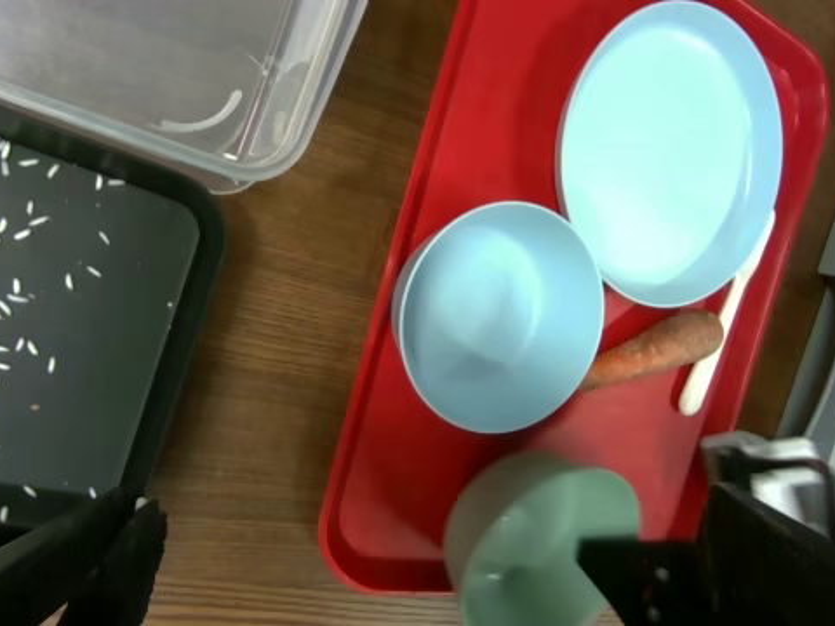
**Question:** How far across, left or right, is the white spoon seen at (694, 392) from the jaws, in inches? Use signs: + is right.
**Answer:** +7.5

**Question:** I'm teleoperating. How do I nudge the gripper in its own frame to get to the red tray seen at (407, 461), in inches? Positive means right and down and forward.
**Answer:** (-0.5, +5.9, +7.4)

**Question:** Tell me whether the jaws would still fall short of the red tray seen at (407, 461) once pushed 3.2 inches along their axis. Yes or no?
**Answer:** yes

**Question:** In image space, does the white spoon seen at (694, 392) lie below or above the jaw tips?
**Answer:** above

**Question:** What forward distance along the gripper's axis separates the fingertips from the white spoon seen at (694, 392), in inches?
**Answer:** 10.6

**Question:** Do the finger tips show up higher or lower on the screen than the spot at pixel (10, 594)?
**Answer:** higher

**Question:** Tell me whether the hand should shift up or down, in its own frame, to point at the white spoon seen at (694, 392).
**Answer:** down

